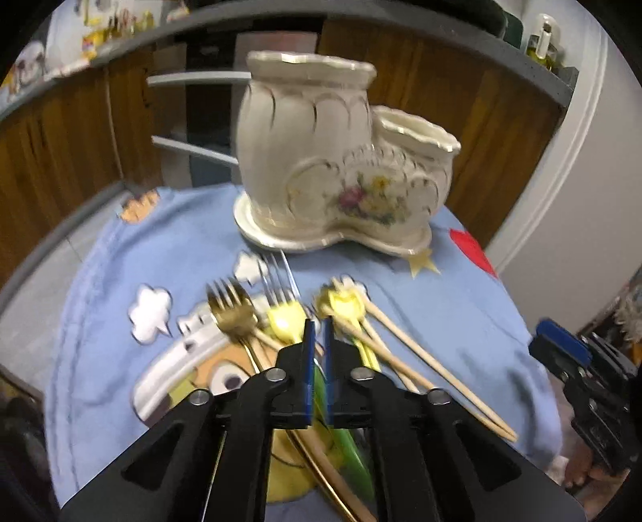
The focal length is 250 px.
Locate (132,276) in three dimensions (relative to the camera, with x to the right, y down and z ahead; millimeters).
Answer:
(-152, 9, 156)

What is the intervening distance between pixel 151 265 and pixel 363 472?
0.690ft

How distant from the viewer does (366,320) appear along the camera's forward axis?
172 mm

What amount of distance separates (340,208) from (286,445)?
0.525 feet

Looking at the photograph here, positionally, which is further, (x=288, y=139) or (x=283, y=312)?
(x=283, y=312)

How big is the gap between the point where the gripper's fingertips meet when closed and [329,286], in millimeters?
58

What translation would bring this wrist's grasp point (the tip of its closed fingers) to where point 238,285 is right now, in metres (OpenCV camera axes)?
(-0.057, -0.021, 0.033)

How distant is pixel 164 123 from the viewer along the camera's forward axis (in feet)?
1.909

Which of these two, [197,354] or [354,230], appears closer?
[197,354]

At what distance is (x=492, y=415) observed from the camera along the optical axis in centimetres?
12.6

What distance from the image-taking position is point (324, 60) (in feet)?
0.312

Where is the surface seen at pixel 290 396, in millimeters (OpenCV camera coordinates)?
(-10, 43, 73)

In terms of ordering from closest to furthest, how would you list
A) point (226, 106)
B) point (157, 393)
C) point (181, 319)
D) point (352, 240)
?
1. point (157, 393)
2. point (181, 319)
3. point (352, 240)
4. point (226, 106)

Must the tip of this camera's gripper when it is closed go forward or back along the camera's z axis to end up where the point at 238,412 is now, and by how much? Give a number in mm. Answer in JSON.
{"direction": "back", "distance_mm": 70}

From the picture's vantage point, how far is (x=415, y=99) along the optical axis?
0.322 meters

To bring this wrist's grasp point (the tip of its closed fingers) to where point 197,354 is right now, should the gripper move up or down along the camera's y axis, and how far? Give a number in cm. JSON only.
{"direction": "down", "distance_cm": 2.3}

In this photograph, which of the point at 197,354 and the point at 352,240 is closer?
the point at 197,354

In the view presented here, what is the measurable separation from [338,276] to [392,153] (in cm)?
10.4

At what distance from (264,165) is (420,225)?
127 millimetres

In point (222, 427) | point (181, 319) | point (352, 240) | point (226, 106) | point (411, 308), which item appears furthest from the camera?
point (226, 106)

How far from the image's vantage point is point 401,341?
16.9 centimetres

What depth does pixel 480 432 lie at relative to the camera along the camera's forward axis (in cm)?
4.6

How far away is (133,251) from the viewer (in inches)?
6.64

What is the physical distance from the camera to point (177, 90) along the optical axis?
0.479m

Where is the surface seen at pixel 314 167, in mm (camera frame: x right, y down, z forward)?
(-4, -57, 138)

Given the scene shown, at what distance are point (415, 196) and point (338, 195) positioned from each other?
2.17 inches

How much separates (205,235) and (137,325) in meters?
0.098
